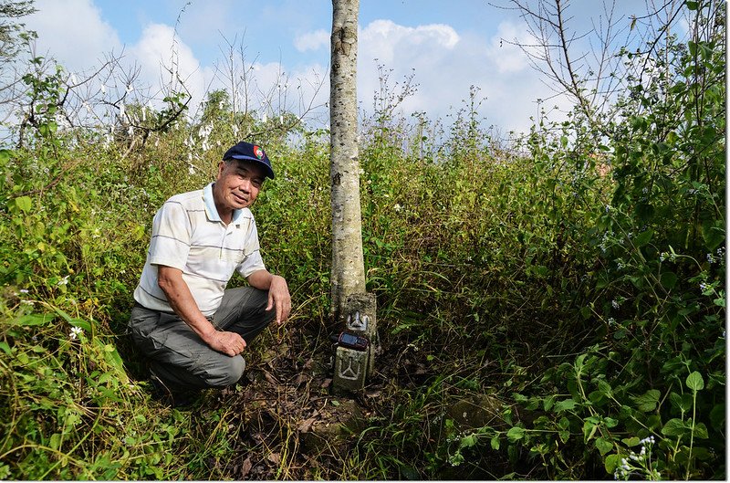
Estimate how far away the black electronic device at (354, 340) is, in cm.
320.3
